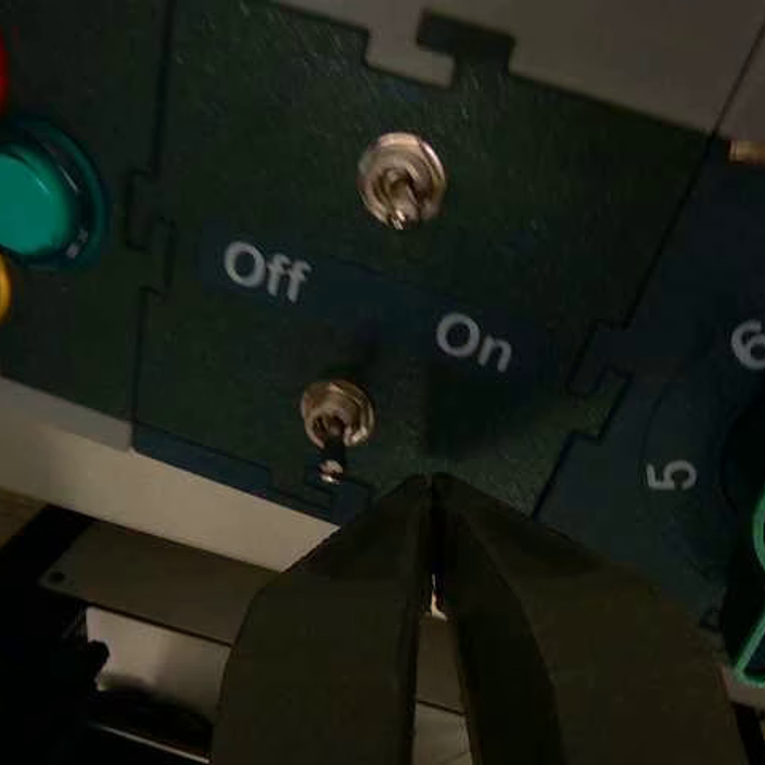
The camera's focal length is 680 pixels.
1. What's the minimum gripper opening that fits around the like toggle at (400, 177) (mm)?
16 millimetres
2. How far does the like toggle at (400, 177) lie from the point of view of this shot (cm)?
Looks like 12.4 centimetres.
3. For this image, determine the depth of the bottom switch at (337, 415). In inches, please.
Its depth is about 5.8 inches.
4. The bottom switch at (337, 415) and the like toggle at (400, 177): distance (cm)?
5.2 centimetres
